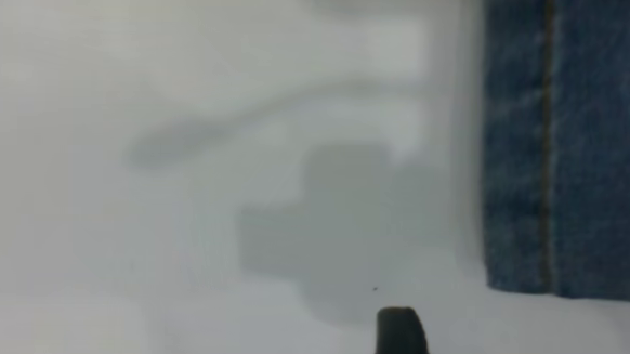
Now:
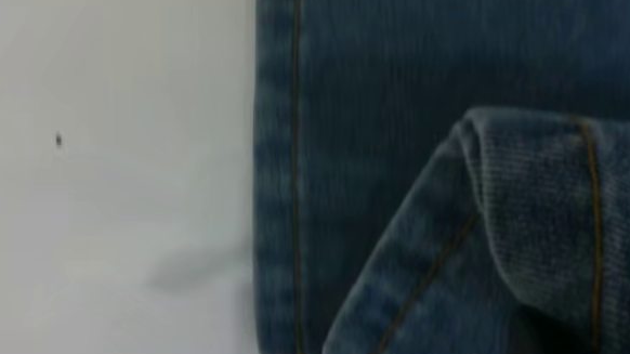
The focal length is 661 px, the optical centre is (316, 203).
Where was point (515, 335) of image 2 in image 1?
on the gripper
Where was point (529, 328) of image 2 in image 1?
on the gripper
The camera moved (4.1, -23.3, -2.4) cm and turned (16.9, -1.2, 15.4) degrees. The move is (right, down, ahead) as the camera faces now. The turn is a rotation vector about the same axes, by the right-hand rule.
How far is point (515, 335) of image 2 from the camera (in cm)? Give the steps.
In image 1: it moves with the camera, so can't triangulate
Estimated depth ~ 12.4 cm
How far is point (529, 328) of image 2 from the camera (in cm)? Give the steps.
In image 1: it moves with the camera, so can't triangulate
Estimated depth ~ 11.7 cm
